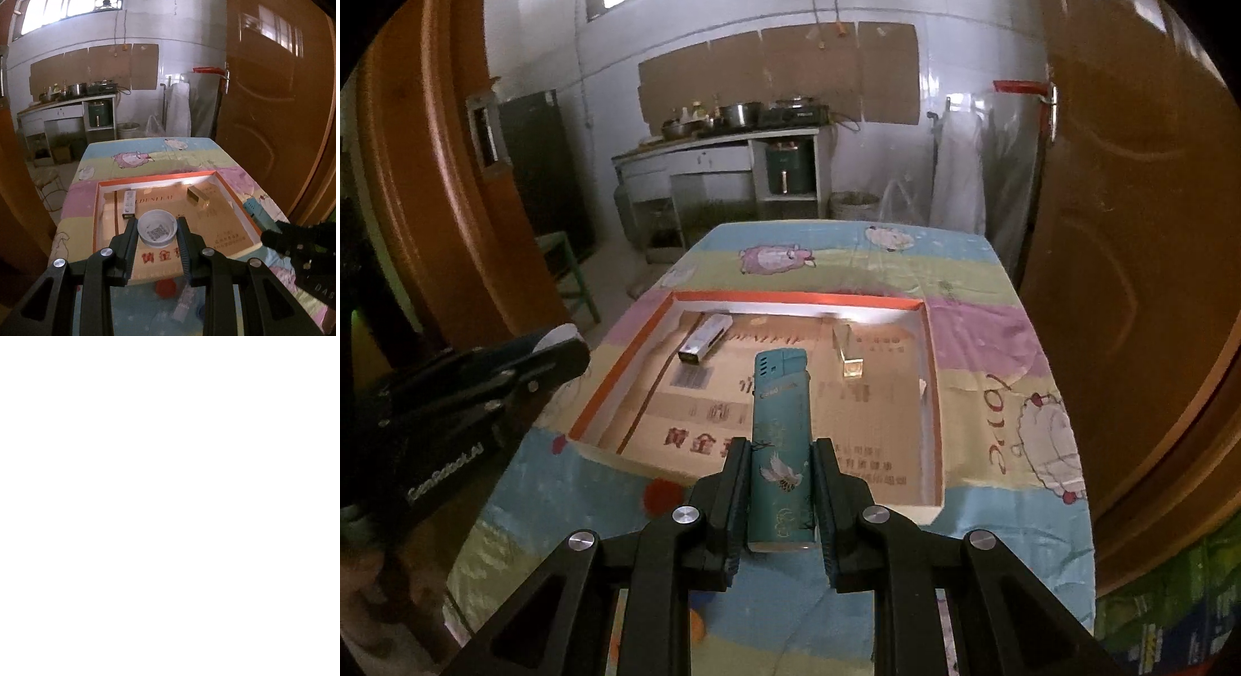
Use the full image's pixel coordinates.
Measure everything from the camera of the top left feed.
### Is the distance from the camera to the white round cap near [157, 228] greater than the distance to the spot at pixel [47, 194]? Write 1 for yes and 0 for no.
0

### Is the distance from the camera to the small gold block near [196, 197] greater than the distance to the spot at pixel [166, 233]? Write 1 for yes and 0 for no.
1

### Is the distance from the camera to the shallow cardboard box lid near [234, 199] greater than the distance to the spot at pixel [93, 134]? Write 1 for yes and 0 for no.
0

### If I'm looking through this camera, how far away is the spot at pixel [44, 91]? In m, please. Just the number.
1.478

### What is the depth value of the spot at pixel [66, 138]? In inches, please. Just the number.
65.4

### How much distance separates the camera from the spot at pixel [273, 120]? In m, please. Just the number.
0.616

